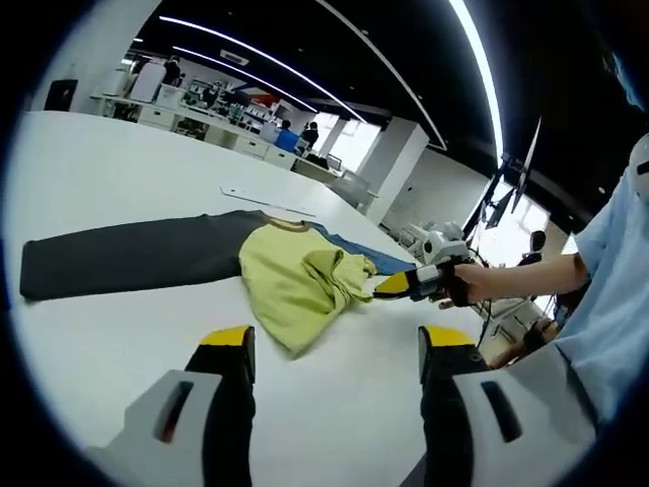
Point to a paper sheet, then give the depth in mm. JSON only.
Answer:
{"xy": [266, 201], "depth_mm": 535}

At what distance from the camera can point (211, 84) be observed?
385.8cm

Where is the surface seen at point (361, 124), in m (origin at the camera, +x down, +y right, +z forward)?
(-3.260, 0.761, 5.530)

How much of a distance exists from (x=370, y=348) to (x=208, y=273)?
0.226m

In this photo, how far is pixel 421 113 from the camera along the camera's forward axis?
3.560 metres

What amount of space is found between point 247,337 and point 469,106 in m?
3.773

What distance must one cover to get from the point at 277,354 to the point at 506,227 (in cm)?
490.4

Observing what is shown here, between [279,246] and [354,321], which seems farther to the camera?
[279,246]

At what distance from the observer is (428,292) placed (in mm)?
311

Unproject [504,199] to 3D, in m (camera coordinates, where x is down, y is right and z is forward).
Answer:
(-0.318, 1.417, 1.354)

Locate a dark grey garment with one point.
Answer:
(132, 254)

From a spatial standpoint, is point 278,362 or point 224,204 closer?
point 278,362

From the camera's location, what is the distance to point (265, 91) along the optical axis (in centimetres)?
535.4

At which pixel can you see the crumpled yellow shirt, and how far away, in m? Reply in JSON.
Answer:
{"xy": [294, 284], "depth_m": 0.286}

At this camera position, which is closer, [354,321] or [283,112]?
[354,321]

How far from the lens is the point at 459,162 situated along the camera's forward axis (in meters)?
4.364

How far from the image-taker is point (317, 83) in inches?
170.58

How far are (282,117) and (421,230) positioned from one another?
4522mm

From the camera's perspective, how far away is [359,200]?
306.6 centimetres

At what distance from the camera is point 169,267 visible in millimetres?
187
